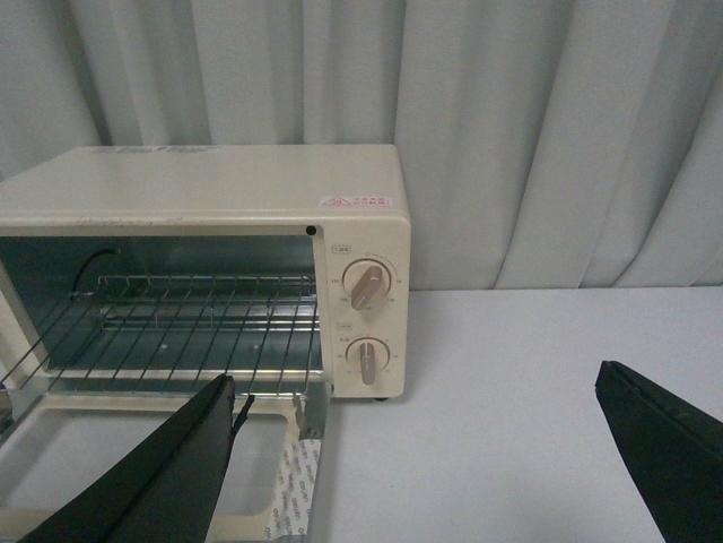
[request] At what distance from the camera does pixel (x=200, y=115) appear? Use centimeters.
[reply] I'd say 48.0 cm.
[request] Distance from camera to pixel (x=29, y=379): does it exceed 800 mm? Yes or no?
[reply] no
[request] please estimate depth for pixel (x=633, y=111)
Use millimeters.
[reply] Maybe 440 mm.
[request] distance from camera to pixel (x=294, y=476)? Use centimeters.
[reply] That's 35.0 cm.
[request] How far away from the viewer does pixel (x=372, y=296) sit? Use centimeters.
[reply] Its depth is about 33.4 cm.
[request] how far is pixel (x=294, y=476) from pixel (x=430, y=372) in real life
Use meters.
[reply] About 0.183 m apart.
